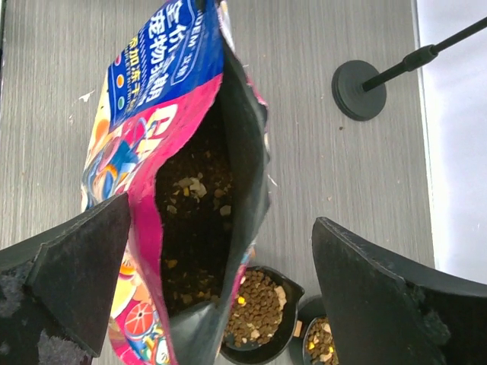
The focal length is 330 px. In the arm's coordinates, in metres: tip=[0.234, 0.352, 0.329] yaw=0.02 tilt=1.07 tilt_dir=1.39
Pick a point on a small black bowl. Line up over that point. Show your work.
Small black bowl: pixel (253, 350)
Spot straight below the gripper: (141, 228)
Gap right in the image ≈ 0.152 m
Gap up in the image ≈ -0.165 m
Image right, in the arm's axes = (cos(yaw), sin(yaw)) = (cos(0.02), sin(0.02)) = (1.000, 0.020)
Image up, in the arm's axes = (-sin(yaw), cos(yaw)) = (-0.020, 1.000)
Move = gap right * image right + gap up * image up = 0.152 * (1.000, 0.020) + (-0.165) * (-0.020, 1.000) = (0.155, -0.162) m
Goal = tip + move = (0.234, 0.352) + (0.155, -0.162) = (0.389, 0.190) m
Distance to move = sqrt(0.155^2 + (-0.162)^2) = 0.224 m
Lined up already (within 0.02 m)? 0.224 >= 0.02, so no
